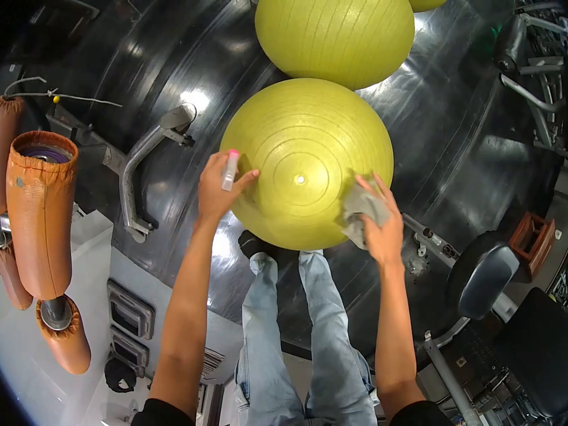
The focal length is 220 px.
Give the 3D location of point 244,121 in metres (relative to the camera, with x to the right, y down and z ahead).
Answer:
(-0.082, -0.186, 0.415)

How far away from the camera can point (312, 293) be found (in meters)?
0.713

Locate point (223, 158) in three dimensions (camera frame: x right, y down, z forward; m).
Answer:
(-0.114, -0.102, 0.390)

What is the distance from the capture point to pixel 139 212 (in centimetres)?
89.3

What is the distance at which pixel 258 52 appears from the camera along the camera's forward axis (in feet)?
2.255

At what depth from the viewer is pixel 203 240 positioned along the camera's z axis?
32.6cm

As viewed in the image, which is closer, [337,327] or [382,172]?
[382,172]

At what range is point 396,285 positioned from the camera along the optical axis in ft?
1.020

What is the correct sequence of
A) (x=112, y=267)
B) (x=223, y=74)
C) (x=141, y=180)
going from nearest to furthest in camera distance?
(x=223, y=74) < (x=141, y=180) < (x=112, y=267)

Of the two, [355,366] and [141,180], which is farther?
[141,180]

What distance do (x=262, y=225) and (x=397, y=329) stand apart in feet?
1.142

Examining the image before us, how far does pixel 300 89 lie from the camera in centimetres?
40.0

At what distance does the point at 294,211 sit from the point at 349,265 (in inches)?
27.62

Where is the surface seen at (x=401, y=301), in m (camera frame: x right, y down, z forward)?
(0.192, 0.147, 0.301)

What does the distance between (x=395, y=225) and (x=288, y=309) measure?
910 millimetres

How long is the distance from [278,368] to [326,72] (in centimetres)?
75.0

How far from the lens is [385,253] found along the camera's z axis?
0.325 meters

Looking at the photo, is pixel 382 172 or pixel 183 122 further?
pixel 183 122

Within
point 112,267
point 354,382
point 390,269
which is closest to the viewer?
point 390,269

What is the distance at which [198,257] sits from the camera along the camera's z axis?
1.015ft

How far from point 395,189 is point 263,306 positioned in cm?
72.9

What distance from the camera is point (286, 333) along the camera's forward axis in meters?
1.101

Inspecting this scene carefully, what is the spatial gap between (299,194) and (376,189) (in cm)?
14.1
